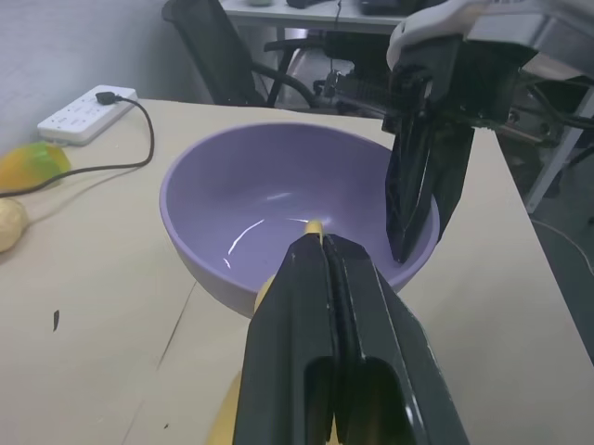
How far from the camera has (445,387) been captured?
57 mm

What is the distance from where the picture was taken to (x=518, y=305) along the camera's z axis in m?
0.370

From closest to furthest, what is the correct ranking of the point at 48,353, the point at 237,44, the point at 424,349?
1. the point at 424,349
2. the point at 48,353
3. the point at 237,44

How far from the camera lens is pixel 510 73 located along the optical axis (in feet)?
0.457

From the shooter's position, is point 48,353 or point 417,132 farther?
point 48,353

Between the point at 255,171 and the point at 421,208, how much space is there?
106 mm

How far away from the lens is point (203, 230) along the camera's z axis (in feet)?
0.685

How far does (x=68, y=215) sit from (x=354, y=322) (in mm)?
497

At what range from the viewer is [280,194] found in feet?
0.793

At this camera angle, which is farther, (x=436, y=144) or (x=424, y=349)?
(x=436, y=144)

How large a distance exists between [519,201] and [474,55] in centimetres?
41.1

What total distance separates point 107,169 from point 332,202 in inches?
17.03

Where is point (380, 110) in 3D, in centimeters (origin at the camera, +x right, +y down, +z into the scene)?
(4.1, -5.4, 17.5)

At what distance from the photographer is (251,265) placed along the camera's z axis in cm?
20.7

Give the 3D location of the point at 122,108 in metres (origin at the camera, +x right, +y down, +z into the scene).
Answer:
(-0.305, -0.204, 0.649)

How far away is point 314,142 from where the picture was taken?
0.767 ft

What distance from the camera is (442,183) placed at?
0.177 meters

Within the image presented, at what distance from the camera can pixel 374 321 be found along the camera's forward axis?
0.201 feet

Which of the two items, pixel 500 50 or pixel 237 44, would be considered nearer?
pixel 500 50

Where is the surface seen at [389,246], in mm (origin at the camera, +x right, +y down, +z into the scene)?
(50, 12, 195)

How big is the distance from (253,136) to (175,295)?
212 mm

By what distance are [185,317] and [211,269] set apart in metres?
0.235

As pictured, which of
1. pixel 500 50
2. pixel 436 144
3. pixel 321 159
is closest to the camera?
pixel 500 50
